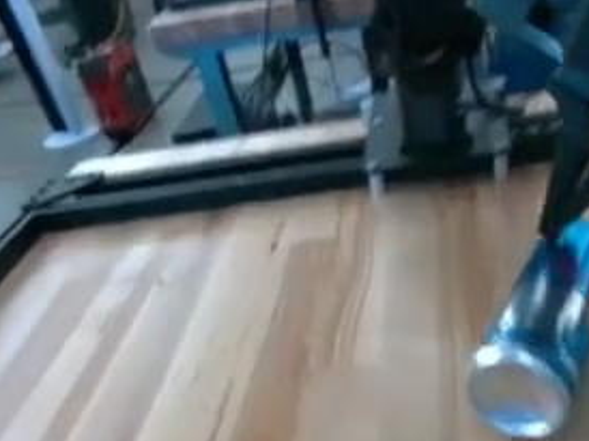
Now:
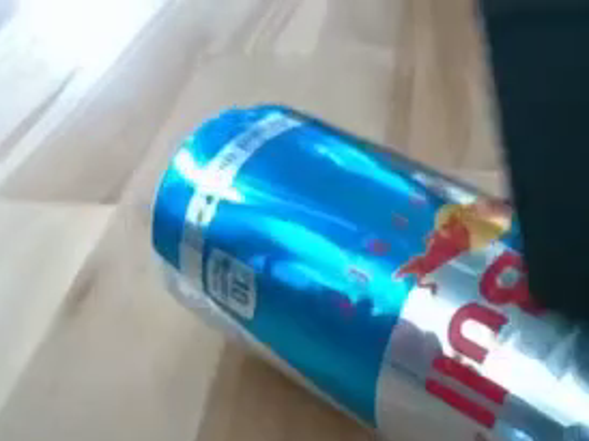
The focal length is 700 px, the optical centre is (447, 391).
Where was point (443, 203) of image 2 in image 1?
moved
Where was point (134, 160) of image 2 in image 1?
out of view
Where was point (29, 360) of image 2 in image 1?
out of view
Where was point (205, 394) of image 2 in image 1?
out of view
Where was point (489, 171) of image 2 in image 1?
out of view
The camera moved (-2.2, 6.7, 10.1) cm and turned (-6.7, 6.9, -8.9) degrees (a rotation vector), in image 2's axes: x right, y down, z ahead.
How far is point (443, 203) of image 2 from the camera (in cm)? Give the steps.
Match in image 1: it moved, so can't triangulate
Depth ≈ 12.1 cm
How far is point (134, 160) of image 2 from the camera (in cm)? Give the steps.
Match in image 1: out of view, so can't triangulate
Depth ≈ 23.2 cm
